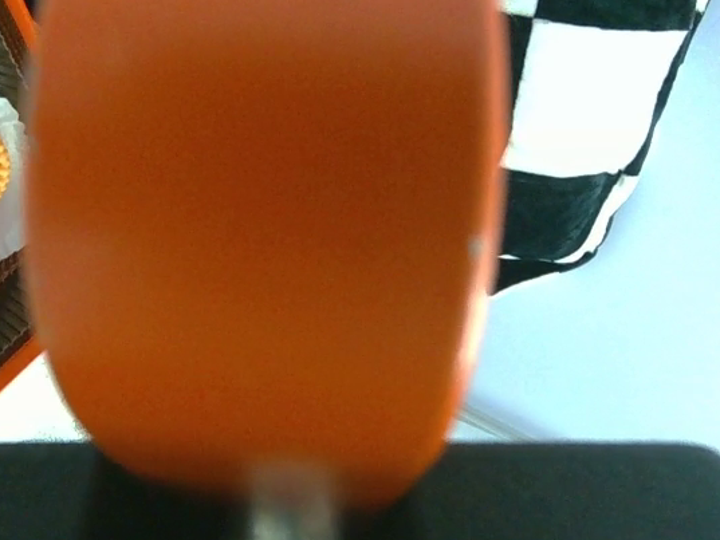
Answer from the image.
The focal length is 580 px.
I'm trying to tell which is farther from the camera, pixel (680,362) or pixel (563,224). Pixel (680,362).
Pixel (602,299) and pixel (573,99): distance, in metres? 0.373m.
Tell me if pixel (602,299) is nearer to the camera than 1m. (Y/N) Y.
How much is the distance from pixel (680,362) to pixel (561,87), in metres? 0.486m.
